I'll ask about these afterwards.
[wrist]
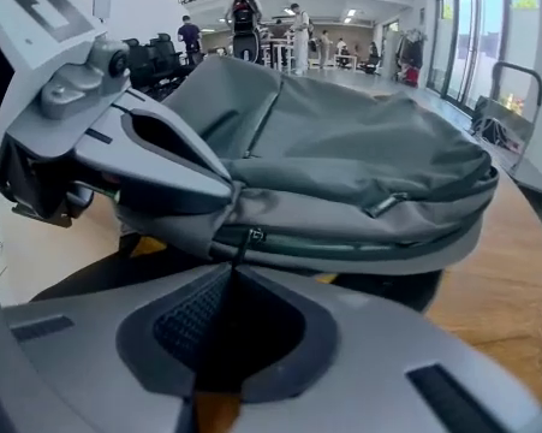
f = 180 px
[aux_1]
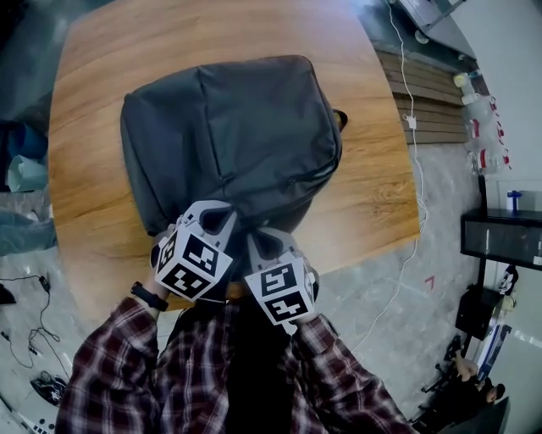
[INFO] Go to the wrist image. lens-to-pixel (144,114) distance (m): 0.1
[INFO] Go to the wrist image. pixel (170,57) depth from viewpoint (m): 2.0
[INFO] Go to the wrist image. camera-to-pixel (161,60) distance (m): 1.9
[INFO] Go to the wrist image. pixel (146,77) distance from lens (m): 1.9
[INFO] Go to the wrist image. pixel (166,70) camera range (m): 2.1
